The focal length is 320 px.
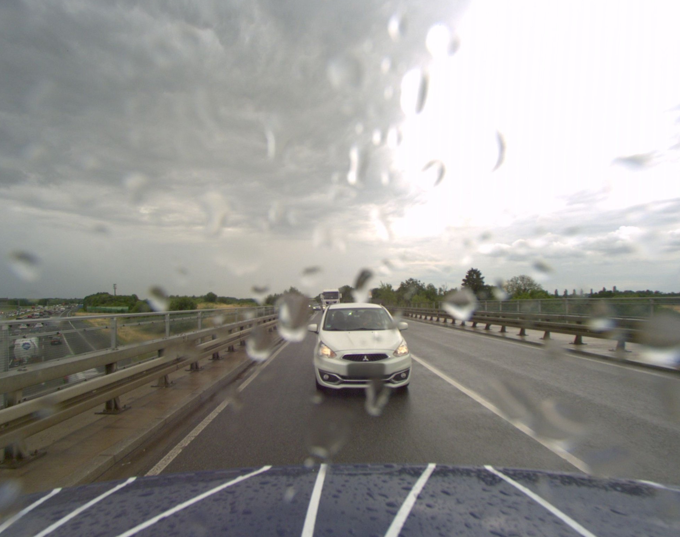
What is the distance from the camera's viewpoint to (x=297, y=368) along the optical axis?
7777 mm

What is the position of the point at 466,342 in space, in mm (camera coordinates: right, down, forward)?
(4700, 2788, 11944)

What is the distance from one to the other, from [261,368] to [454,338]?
834cm

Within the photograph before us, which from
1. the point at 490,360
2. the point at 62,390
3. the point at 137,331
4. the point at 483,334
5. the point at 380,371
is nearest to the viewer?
the point at 62,390

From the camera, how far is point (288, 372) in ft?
24.3

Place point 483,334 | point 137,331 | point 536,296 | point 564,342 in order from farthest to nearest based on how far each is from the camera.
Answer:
point 536,296
point 483,334
point 564,342
point 137,331

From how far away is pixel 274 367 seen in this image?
7.92m

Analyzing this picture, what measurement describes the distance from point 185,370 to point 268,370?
2430 mm

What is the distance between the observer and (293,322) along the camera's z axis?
24.0 meters

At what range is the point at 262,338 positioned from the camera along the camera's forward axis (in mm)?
13420

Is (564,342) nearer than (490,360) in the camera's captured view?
No

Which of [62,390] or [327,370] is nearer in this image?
[62,390]

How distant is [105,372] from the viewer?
150 inches

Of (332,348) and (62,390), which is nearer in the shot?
(62,390)

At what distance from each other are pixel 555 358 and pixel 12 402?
10431 mm

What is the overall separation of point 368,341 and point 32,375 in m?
4.89

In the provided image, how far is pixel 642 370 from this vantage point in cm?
670

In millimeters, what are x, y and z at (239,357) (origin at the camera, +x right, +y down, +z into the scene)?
(-2945, 2588, 8979)

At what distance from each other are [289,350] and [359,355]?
19.6 feet

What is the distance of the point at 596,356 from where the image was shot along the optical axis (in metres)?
8.23

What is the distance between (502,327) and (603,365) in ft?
18.2

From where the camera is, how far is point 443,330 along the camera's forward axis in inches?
644

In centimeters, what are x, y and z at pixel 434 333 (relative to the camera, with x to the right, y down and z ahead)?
(441, 311, 1506)
